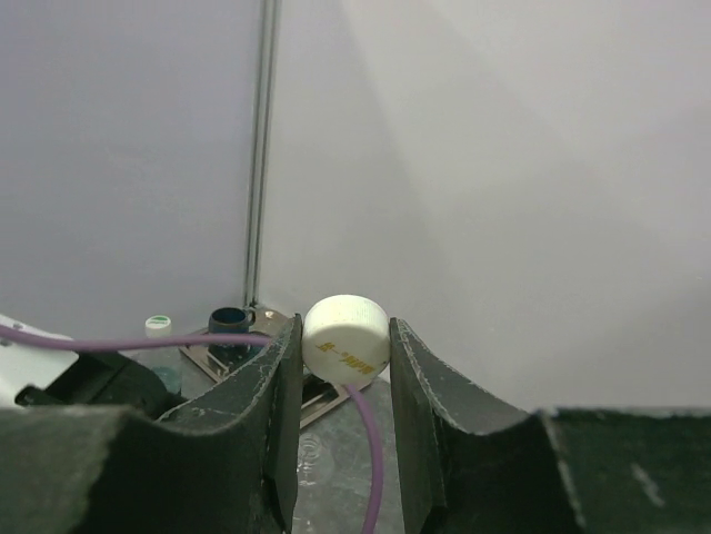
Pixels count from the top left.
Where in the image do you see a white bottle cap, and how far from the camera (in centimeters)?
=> (344, 336), 13 centimeters
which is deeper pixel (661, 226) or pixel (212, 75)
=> Pixel (212, 75).
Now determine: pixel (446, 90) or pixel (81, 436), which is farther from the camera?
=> Pixel (446, 90).
